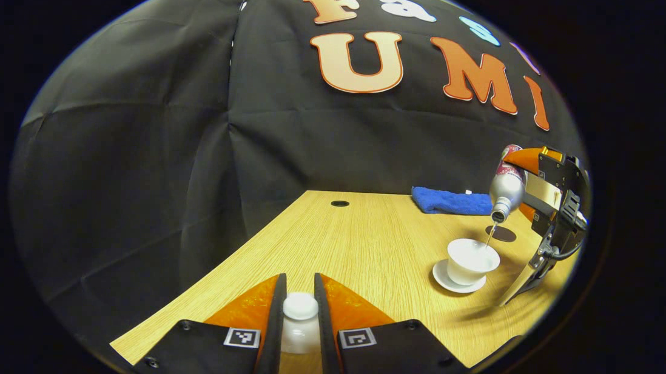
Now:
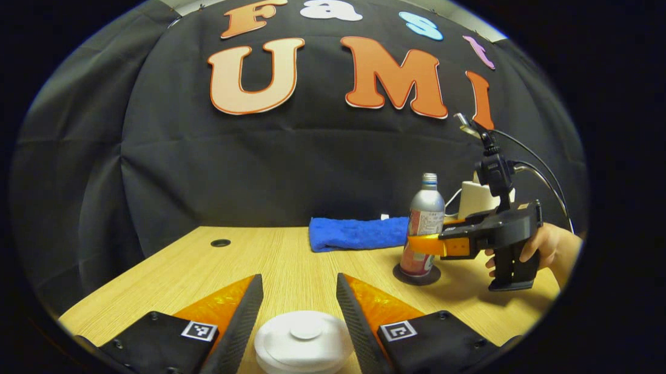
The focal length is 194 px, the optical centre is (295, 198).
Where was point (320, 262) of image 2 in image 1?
[433, 221]
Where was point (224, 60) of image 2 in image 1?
[329, 44]
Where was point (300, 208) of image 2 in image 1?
[406, 179]
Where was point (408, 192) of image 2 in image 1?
[489, 172]
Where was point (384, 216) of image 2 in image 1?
[468, 192]
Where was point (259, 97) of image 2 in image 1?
[372, 80]
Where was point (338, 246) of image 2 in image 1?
[443, 209]
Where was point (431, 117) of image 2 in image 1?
[506, 112]
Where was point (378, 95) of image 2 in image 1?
[467, 90]
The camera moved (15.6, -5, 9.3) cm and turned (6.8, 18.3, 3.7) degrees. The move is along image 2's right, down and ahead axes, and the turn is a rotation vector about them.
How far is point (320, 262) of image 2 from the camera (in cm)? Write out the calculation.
In image 1: (433, 221)
Lens distortion: too large to triangulate
Depth: about 37.2 cm
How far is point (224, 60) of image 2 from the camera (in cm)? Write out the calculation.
In image 1: (329, 44)
Lens distortion: too large to triangulate
Depth: about 46.5 cm
